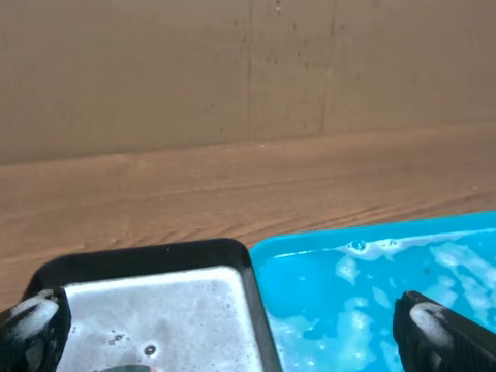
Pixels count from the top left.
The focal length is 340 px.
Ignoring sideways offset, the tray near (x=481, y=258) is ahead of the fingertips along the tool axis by 205 mm.
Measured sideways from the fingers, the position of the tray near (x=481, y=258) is 256 mm right.
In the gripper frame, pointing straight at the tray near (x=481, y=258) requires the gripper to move down.
